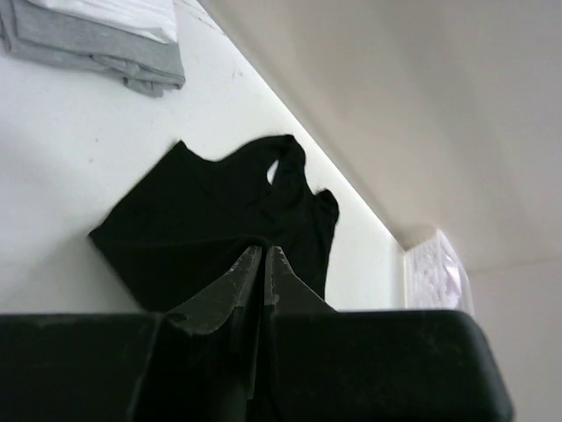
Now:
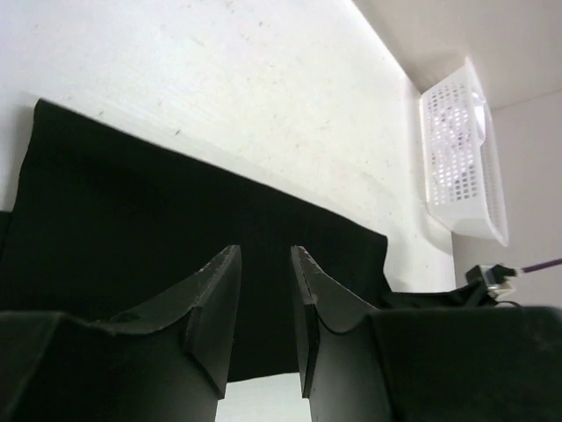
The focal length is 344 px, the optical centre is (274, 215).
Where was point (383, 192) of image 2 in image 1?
hidden
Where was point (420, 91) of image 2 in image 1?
[404, 249]
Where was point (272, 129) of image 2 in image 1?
hidden
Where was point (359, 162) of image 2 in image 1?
[345, 296]
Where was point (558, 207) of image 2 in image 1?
[529, 365]
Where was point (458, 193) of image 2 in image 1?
hidden
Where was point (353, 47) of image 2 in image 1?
[348, 214]
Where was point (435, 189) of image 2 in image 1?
hidden
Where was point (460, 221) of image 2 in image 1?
hidden
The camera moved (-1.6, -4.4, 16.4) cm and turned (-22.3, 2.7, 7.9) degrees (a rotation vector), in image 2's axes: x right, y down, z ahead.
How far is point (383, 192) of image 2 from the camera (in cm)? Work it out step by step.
In image 1: hidden, so can't triangulate
Depth by eye ≈ 52.0 cm
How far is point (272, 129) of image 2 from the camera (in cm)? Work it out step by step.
In image 1: hidden, so can't triangulate
Depth by eye ≈ 34.0 cm
